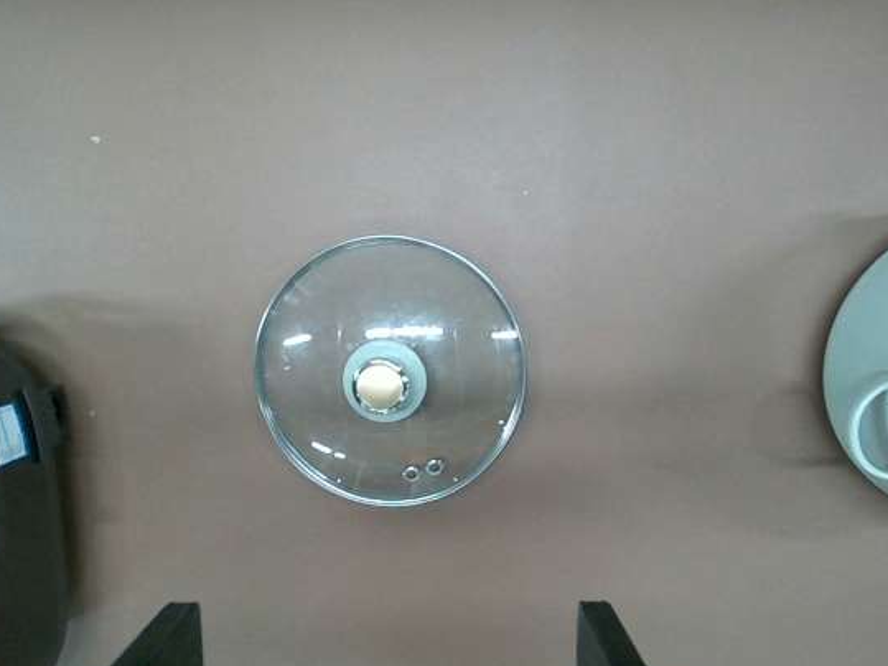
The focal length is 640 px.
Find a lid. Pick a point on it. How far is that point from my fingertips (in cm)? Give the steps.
Where the fingertips would meet: at (391, 616), depth ≈ 16.4 cm
Lid: at (391, 355), depth ≈ 52.6 cm
Ahead = object depth − fingertip depth = 52.6 − 16.4 = 36.2 cm
Right of the fingertips ≈ -2.3 cm
Down from the fingertips ≈ -7.8 cm
Straight-line distance = √(ahead² + right² + down²) = √(36.2² + (-2.3)² + (-7.8)²) = 37.1 cm
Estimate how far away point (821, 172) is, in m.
0.512
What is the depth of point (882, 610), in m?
0.565
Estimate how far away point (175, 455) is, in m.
0.591
